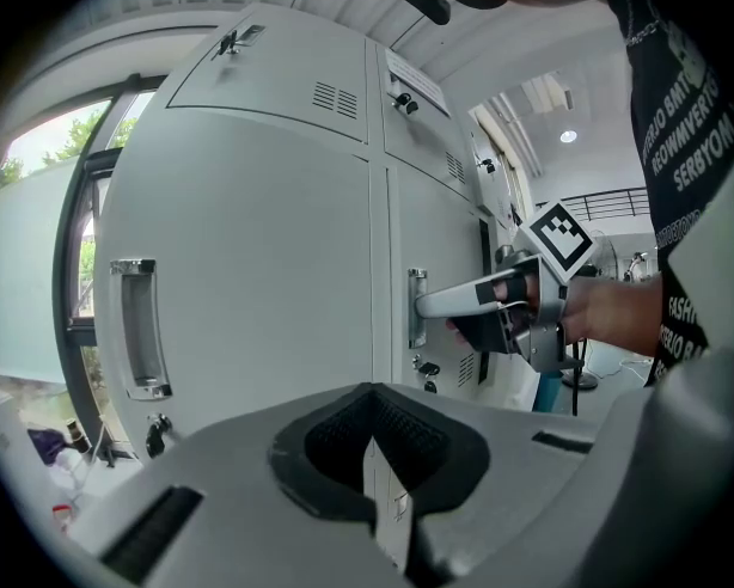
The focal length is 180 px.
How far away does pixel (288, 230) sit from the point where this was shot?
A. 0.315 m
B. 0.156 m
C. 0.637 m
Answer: B
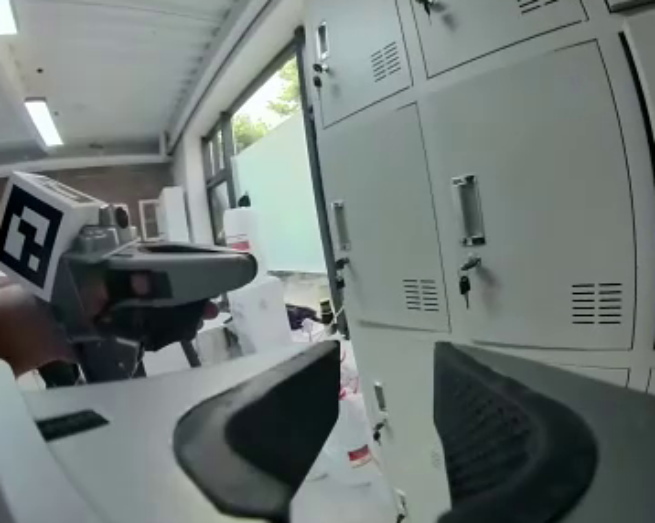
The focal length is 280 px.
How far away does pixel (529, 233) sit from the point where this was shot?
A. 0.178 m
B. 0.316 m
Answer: B
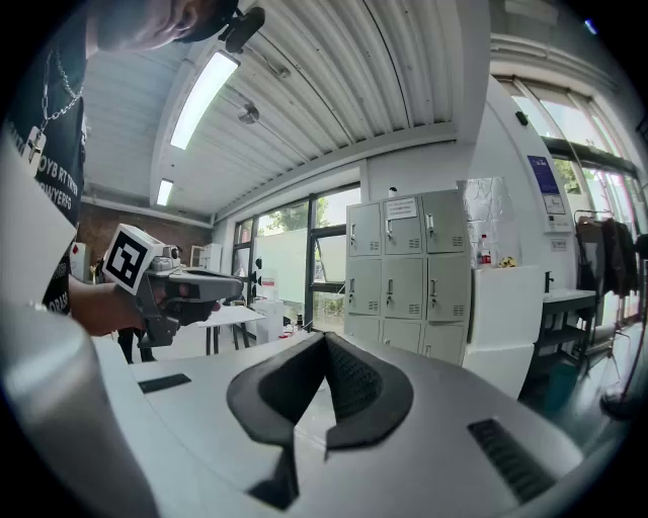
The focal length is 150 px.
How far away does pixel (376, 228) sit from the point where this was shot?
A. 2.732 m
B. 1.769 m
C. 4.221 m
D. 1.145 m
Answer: D
